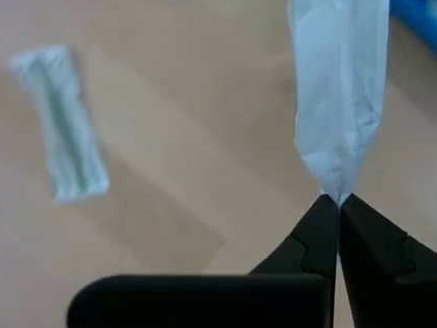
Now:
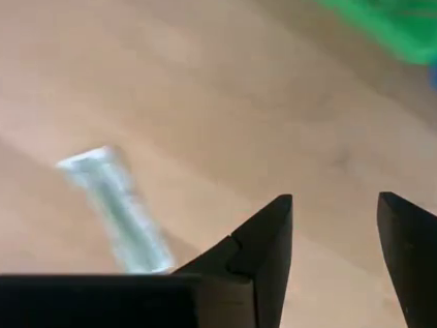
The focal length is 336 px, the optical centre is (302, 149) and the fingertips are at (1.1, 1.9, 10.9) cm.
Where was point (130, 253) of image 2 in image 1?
[66, 168]
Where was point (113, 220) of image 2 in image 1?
[54, 126]
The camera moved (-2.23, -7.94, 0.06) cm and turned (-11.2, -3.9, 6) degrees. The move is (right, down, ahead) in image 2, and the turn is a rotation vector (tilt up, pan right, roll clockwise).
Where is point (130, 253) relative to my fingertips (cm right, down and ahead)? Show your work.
Match in image 1: (66, 168)
Lens distortion: small
With the camera's turn undone = (66, 168) rotated by (11.2, 3.9, -6) degrees = (98, 125)
Shift in y = 125 − 253 = -128 px
Pixels from centre = 125 − 149 = -24 px
Depth = (focal length × move down − pixels from centre × move ahead) ÷ shift = (336 × (-7.94) − (-24) × 0.06) ÷ (-128) = (-2667.84 − (-1.44)) ÷ (-128) = -2666.4 ÷ (-128) = 20.8 cm
Right of the camera ≈ -10.7 cm
Down from the camera ≈ 6.6 cm
From the fingertips = (right, down, depth) − fingertips = (-10.7, 6.6, 20.8) − (1.1, 1.9, 10.9) = (-11.8, 4.7, 9.9) cm
Would the fingertips close on that exact spot? no
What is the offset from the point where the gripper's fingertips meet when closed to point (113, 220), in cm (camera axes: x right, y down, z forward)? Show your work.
Match in image 1: (54, 126)
Lens distortion: small
With the camera's turn undone = (54, 126) rotated by (11.2, 3.9, -6) degrees = (78, 86)
Shift in y = 86 − 220 = -134 px
Pixels from centre = 86 − 149 = -63 px
Depth = (focal length × move down − pixels from centre × move ahead) ÷ shift = (336 × (-7.94) − (-63) × 0.06) ÷ (-134) = (-2667.84 − (-3.78)) ÷ (-134) = -2664.06 ÷ (-134) = 19.9 cm
Right of the camera = (x − centre x) × depth ÷ focal length = (113 − 302) × 19.9 ÷ 336 = -11.2 cm
Down from the camera = (y − centre y) × depth ÷ focal length = (220 − 149) × 19.9 ÷ 336 = 4.2 cm
From the fingertips = (right, down, depth) − fingertips = (-11.2, 4.2, 19.9) − (1.1, 1.9, 10.9) = (-12.3, 2.3, 9.0) cm
Would the fingertips close on that exact spot? no
